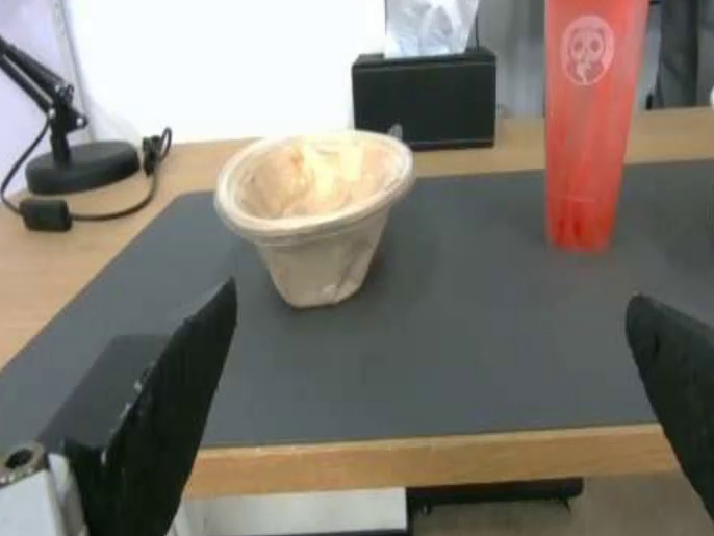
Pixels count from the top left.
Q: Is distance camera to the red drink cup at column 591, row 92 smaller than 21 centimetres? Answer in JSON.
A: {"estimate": false}
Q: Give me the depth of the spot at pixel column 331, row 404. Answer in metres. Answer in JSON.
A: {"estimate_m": 0.284}
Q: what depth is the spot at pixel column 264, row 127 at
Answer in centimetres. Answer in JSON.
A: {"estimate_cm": 88.9}
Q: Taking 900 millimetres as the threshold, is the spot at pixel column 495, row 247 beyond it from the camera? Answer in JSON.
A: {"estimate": false}
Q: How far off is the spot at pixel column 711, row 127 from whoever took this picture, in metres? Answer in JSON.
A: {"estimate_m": 0.702}
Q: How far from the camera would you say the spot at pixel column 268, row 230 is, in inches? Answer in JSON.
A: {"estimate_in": 12.7}
